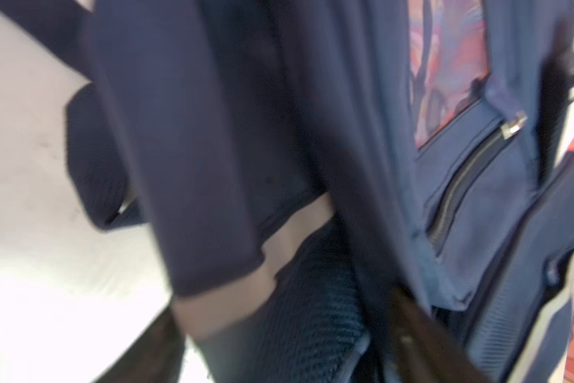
- Give me the side offset to the zip slider near (510, 127), measured from the fingertips. Tell me briefly.
- Should be 5.4 in right.
- In the direction the gripper is pointing, how far off is the zip slider near (510, 127)? Answer in a sentence.
- I'd say 3.1 in.
- Going by the picture from the wrist, should the gripper shift up or shift down to point at the zip slider near (510, 127)? Answer in a sentence.
- It's up.
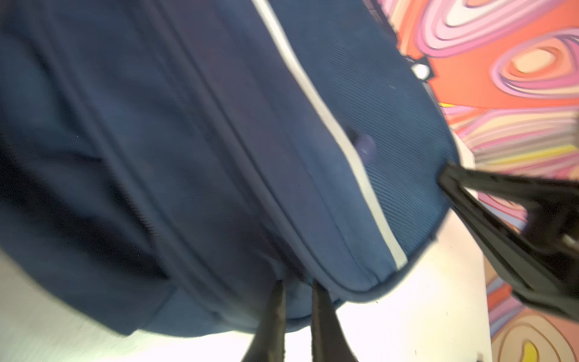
- Give me the side offset to the backpack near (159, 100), measured from the fingertips. Tell me briefly.
- Should be 1.9 in left.
- In the direction the gripper is pointing, how far off is the backpack? Answer in a sentence.
- I'd say 0.6 in.
- Going by the picture from the wrist, should the gripper shift up or shift down to point at the backpack? Answer in a sentence.
- It's up.
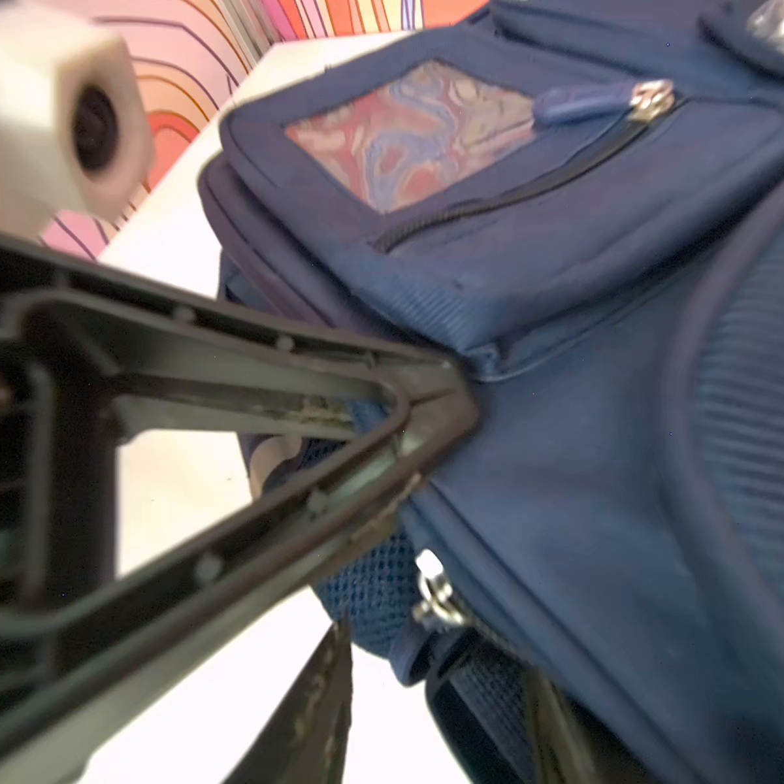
- Give me the side offset to the zip near (654, 104), measured from the fingertips. Tell me briefly.
- Should be 2.3 in right.
- In the direction the gripper is pointing, how far off is the zip near (654, 104)? Answer in a sentence.
- I'd say 3.4 in.
- Going by the picture from the wrist, should the gripper shift up or shift down to point at the zip near (654, 104)? Answer in a sentence.
- It's up.
